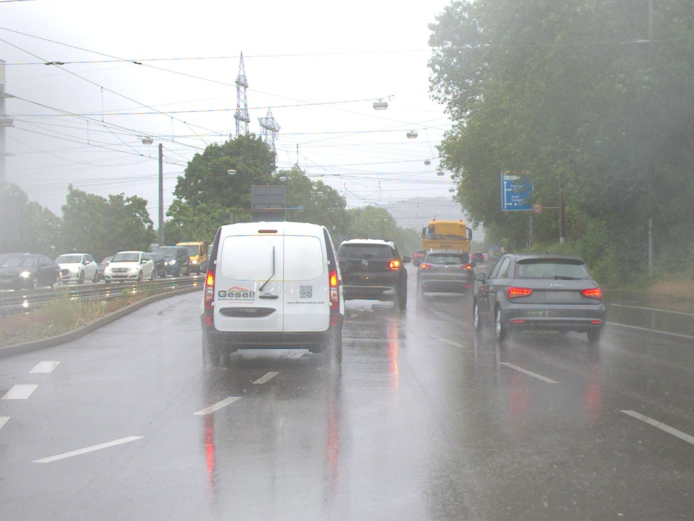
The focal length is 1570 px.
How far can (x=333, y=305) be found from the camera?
18.6 meters

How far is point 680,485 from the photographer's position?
33.3 feet

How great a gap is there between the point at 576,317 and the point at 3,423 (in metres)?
12.0

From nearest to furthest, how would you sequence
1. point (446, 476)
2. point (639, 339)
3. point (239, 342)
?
point (446, 476) → point (239, 342) → point (639, 339)

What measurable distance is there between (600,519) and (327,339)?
979cm

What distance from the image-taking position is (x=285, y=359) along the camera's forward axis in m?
18.6

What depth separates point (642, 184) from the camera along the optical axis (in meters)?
49.8

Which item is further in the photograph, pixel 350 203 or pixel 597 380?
pixel 597 380

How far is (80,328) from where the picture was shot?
78.1 feet

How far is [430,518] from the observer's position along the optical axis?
8835 mm

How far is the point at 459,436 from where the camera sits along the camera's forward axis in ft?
41.2

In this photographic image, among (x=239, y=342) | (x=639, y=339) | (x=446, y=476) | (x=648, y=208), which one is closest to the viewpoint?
(x=446, y=476)

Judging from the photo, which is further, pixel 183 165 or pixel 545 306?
pixel 545 306

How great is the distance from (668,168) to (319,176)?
28.0m

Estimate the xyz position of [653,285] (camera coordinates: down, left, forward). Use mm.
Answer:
(722, -8975, 45760)

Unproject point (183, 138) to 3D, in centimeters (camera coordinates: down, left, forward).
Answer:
(-143, 192, 1846)

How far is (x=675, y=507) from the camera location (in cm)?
942

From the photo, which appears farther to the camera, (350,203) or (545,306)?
(545,306)

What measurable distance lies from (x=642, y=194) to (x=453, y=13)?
3226cm

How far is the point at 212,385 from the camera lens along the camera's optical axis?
18.5 metres

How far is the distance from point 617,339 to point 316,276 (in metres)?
6.77

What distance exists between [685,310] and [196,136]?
27.7 meters

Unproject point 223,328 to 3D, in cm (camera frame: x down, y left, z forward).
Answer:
(78, 144, 1831)
